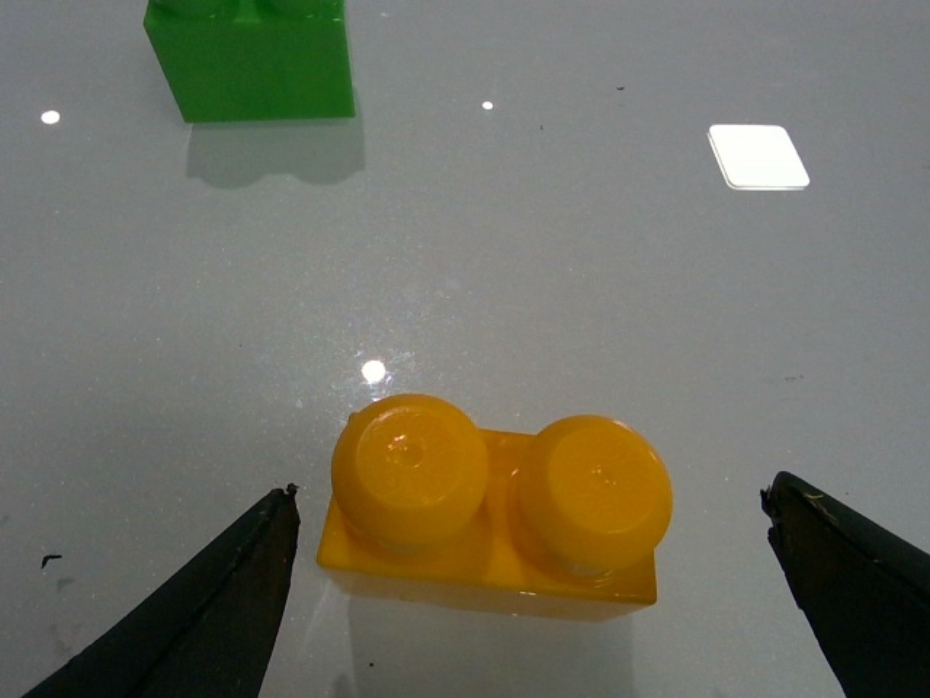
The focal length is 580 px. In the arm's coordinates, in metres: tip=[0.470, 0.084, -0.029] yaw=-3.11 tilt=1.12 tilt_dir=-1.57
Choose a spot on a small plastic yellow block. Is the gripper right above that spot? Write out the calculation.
Small plastic yellow block: pixel (454, 512)
Where the gripper would land: (515, 480)
Error right in the picture ≈ -0.010 m
Error up in the picture ≈ -0.008 m
Picture right, in the arm's axes = (cos(yaw), sin(yaw)) = (cos(-3.11), sin(-3.11)) = (-1.000, -0.032)
Picture up, in the arm's axes = (-sin(yaw), cos(yaw)) = (0.032, -1.000)
Move = error right · picture right + error up · picture up = -0.010 · (-1.000, -0.032) + (-0.008) · (0.032, -1.000) = (0.010, 0.008) m
New position = tip + move = (0.470, 0.084) + (0.010, 0.008) = (0.480, 0.092) m
Length of the move = √(0.010² + 0.008²) = 0.013 m
Lined up (within 0.02 m)? 0.013 < 0.02, so yes
